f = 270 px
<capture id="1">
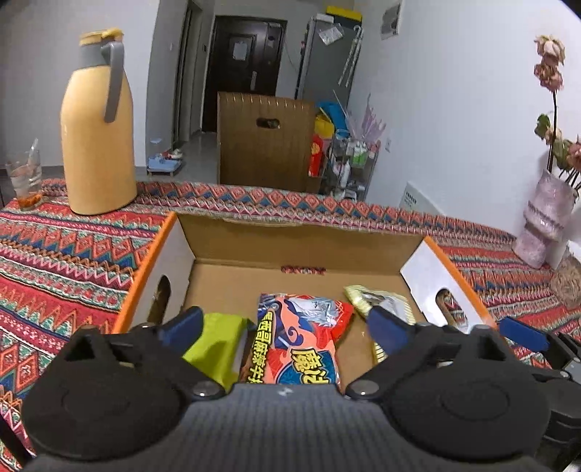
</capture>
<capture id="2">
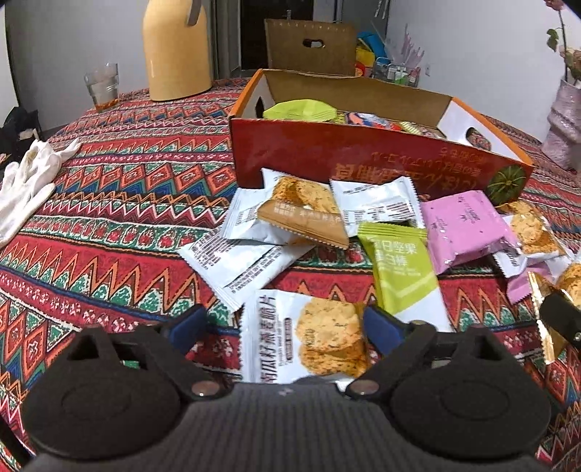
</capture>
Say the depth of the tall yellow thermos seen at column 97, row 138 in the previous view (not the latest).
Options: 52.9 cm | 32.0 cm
32.0 cm
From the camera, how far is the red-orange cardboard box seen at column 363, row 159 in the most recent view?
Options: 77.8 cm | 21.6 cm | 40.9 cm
21.6 cm
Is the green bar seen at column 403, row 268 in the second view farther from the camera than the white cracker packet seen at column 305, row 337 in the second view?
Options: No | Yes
Yes
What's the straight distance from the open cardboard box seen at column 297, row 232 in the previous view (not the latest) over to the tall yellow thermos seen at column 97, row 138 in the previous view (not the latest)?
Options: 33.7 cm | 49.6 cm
33.7 cm
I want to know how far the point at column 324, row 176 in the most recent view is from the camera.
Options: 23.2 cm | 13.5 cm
23.2 cm
